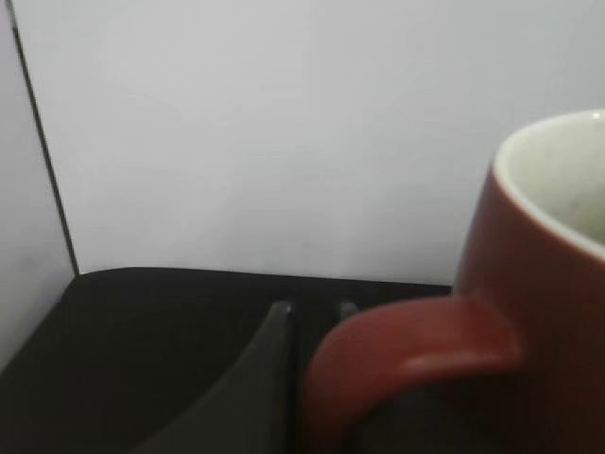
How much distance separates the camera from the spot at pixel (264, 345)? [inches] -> It's roughly 3.5 inches from the lens.
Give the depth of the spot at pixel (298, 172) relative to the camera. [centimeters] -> About 41.7 centimeters.
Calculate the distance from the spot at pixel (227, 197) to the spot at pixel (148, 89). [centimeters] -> About 11.5 centimeters, straight-line.
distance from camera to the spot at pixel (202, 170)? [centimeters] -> Around 42.0 centimeters.
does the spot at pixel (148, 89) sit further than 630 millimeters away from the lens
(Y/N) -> N
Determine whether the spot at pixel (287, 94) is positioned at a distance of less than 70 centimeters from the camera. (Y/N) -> Y
